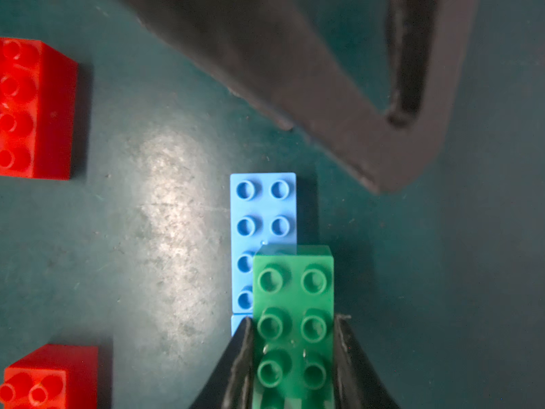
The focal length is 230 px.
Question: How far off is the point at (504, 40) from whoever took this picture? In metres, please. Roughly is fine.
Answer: Around 0.12m.

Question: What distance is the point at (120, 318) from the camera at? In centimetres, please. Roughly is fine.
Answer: Around 14cm.

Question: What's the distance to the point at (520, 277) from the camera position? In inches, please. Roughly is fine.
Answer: Around 5in.

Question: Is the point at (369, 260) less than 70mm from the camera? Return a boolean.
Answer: False

